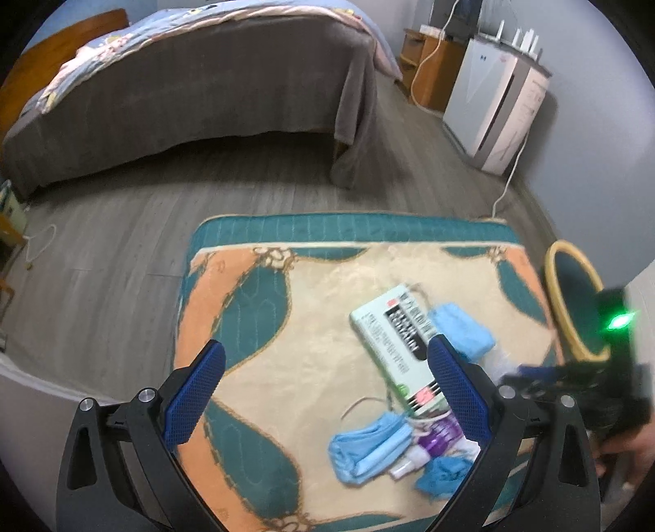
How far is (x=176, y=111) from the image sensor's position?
51.8 centimetres

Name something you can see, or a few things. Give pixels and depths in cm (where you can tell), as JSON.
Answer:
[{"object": "bin", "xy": [573, 298]}, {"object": "bed", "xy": [184, 90], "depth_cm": 47.0}, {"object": "rug", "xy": [254, 294], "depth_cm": 26.2}, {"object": "pale green carton", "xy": [394, 348], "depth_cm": 23.2}, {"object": "grey wood floor", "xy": [102, 254]}, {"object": "purple bottle", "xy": [440, 435], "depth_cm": 17.9}]

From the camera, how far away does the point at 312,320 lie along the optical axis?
258 millimetres

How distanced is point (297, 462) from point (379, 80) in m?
2.120

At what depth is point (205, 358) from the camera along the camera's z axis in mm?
88

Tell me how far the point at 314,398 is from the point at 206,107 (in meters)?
0.719

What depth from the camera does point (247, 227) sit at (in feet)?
0.978

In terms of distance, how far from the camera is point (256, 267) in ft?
0.903

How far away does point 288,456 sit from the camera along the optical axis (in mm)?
183

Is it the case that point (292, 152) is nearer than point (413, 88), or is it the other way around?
point (292, 152)

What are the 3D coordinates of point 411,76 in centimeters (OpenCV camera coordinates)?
(50.6, -118.3, 114.1)

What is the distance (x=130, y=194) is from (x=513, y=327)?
1056 millimetres

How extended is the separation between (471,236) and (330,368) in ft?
0.907

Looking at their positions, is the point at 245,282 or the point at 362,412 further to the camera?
the point at 245,282

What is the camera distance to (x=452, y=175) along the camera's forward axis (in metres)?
0.842

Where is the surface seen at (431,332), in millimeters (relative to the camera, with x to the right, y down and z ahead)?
(107, 64, 242)

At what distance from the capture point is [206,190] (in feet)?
2.170

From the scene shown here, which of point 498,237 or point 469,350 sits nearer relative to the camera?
point 469,350
